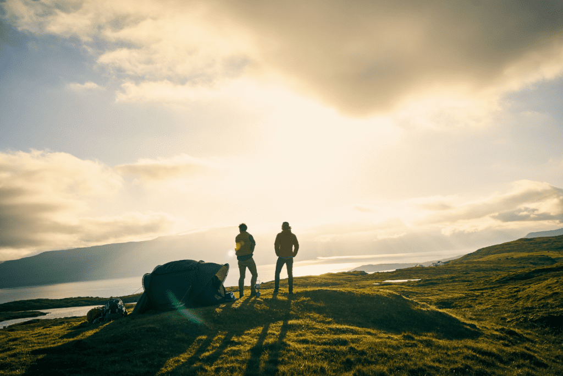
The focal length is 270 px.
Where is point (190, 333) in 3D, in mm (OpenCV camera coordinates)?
(-4646, 7411, 13984)

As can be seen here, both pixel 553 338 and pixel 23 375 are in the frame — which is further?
pixel 553 338

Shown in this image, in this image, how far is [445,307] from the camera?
31.1 m

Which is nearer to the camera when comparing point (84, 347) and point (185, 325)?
point (84, 347)

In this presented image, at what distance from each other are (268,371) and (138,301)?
1254 centimetres

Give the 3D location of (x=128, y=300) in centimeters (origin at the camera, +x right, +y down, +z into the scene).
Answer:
(-4060, 2984, 7288)

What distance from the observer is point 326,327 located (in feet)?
50.8

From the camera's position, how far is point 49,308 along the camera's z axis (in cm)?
7025

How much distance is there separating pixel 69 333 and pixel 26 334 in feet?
13.2

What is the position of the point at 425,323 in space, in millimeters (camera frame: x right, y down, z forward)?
(9474, 8949, 18047)

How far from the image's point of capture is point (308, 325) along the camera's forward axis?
51.4 feet

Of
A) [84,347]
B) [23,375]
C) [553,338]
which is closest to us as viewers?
[23,375]

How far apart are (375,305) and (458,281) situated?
44905 millimetres

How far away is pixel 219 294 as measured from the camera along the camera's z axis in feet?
66.2

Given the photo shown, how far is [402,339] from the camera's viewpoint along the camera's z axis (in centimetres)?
1473

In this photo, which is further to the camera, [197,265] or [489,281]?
[489,281]

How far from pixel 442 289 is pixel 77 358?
49.5m

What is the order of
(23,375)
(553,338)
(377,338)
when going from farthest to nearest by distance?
(553,338) > (377,338) > (23,375)

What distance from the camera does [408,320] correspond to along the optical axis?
18.4m

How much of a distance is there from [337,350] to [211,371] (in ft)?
18.2

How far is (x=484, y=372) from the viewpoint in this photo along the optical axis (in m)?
11.9

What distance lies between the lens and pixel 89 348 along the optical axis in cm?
1183

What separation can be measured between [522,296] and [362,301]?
1913 centimetres
